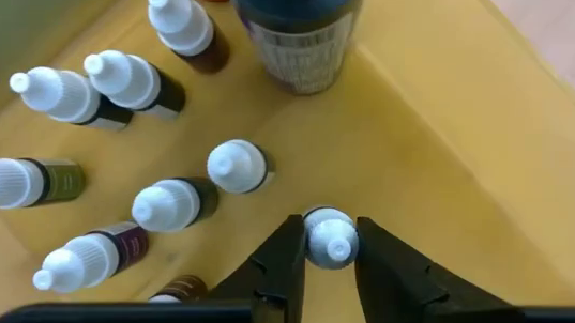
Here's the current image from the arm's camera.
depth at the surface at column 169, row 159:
15.3 cm.
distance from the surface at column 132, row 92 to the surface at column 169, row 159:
4.2 cm.
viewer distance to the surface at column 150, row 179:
15.3 cm.
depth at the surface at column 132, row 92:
11.7 cm.
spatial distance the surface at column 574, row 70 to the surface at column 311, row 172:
11.6 cm.
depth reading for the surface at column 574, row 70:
13.7 cm.
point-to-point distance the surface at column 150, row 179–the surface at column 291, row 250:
9.6 cm.
